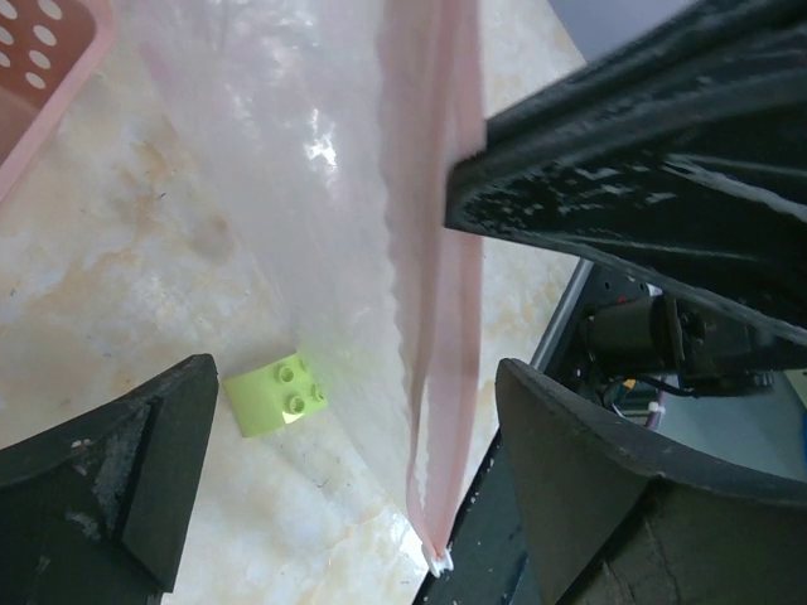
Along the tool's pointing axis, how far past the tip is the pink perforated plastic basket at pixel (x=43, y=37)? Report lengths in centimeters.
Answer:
12.6 cm
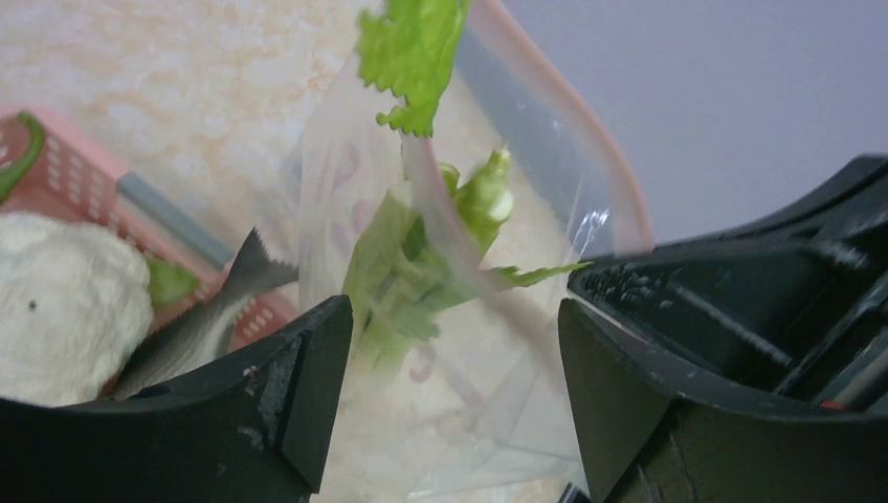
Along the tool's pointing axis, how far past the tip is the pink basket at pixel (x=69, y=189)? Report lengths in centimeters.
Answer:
14.0 cm
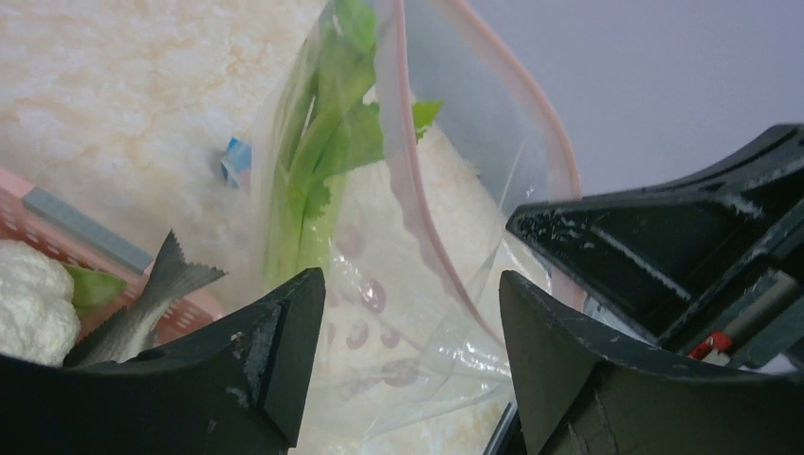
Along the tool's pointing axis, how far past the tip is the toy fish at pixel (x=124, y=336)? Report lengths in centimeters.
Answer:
3.1 cm
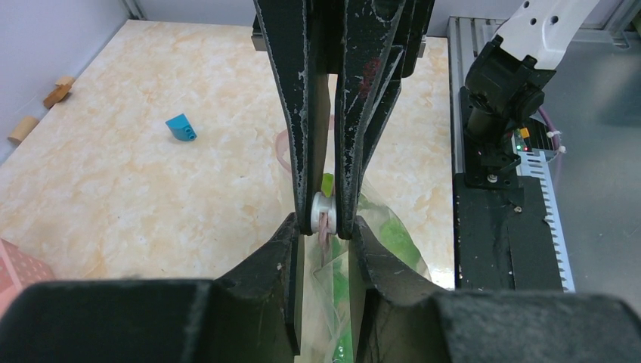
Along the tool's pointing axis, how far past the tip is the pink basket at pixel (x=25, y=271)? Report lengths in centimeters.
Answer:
7.3 cm
